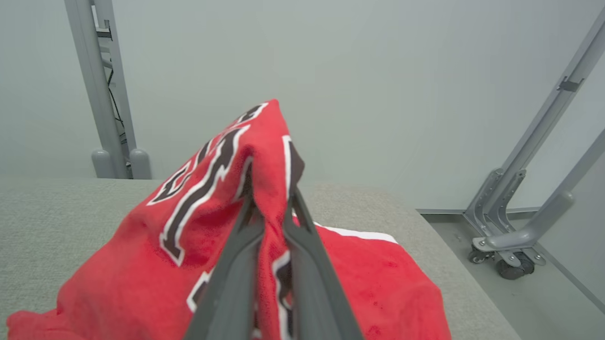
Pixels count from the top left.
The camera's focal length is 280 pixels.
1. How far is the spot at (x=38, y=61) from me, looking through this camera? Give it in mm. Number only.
452
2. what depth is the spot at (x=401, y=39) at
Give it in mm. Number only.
586
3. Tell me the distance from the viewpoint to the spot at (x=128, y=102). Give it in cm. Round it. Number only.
53
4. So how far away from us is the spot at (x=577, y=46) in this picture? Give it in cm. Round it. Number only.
69
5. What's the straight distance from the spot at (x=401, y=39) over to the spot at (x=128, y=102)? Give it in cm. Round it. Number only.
57
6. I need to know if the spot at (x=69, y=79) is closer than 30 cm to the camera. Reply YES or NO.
NO
